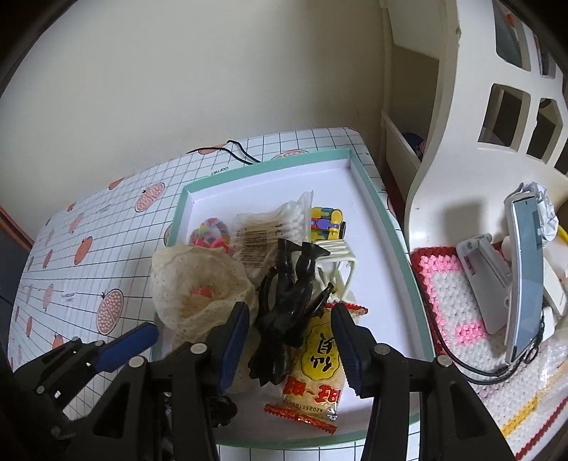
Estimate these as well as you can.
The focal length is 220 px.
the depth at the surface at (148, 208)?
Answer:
The surface at (148, 208) appears at a camera distance of 31.4 cm.
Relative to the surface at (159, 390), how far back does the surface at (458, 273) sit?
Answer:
From the camera, the surface at (458, 273) is more distant than the surface at (159, 390) by 12.4 cm.
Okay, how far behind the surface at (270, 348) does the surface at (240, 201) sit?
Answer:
Behind the surface at (270, 348), at a greater camera distance, sits the surface at (240, 201), by 13.3 cm.
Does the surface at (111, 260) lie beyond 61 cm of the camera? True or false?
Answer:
false
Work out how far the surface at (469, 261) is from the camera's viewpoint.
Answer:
The surface at (469, 261) has a depth from the camera of 18.1 cm.
